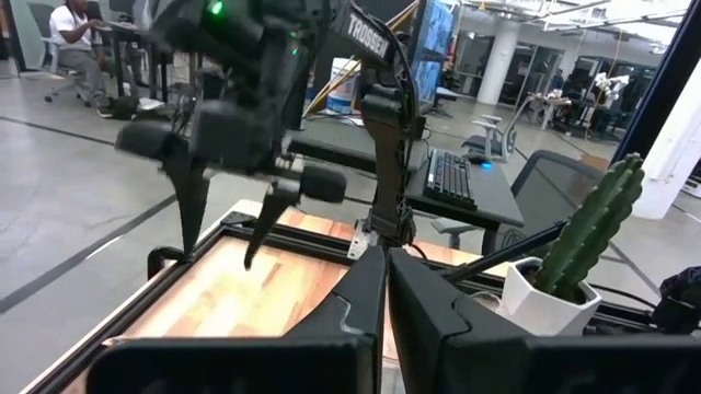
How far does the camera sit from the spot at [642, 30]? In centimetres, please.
It's roughly 395.6 cm from the lens.
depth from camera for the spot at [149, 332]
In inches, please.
20.7 in, roughly.
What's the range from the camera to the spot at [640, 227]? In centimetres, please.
Roughly 334.2 cm.
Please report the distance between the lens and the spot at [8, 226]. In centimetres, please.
Roughly 195.1 cm from the viewpoint.
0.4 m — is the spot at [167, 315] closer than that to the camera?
no
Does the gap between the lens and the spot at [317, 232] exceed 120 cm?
no
